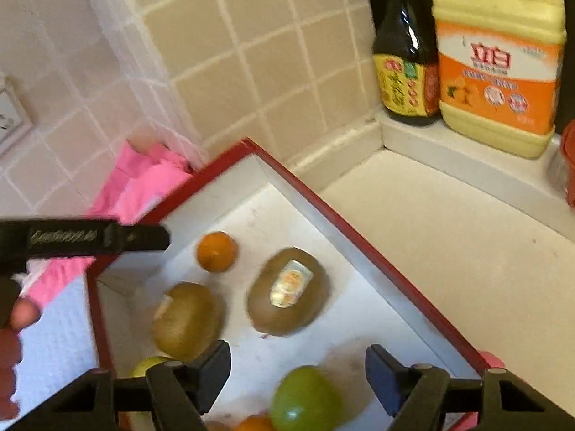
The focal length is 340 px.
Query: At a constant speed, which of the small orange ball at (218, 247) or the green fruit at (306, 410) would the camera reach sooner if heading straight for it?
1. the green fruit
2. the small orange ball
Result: 1
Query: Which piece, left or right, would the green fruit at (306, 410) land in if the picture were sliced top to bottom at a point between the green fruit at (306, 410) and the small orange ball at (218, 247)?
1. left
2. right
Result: 2
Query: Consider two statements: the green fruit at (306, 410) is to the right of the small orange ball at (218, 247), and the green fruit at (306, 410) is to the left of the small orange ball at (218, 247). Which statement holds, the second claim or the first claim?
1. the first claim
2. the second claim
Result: 1
